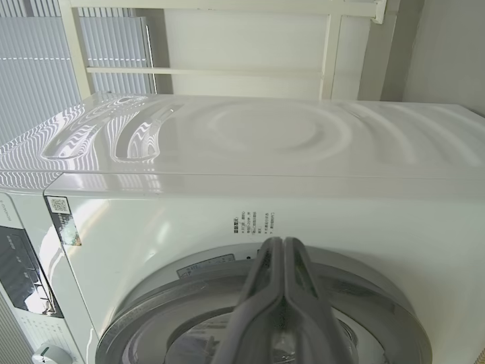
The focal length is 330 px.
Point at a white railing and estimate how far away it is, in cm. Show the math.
Position in the image: (335, 7)
Endpoints: (63, 24), (340, 24)
Apparent span = 340 - 63 = 277 px
Actual span ~ 82.2 cm
Depth = focal length * actual span / apparent span = 330 * 82.2 / 277 = 97.9 cm
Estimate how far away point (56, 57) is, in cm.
112.9
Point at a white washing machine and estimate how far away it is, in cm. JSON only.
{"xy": [122, 207], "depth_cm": 35.0}
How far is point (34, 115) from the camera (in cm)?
121.5
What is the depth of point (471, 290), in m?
0.437
